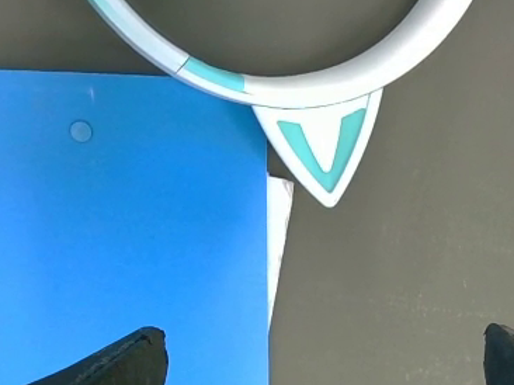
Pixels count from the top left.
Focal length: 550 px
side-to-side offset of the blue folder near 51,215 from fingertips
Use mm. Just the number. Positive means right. -110
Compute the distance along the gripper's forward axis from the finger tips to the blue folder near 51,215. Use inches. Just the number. 3.0
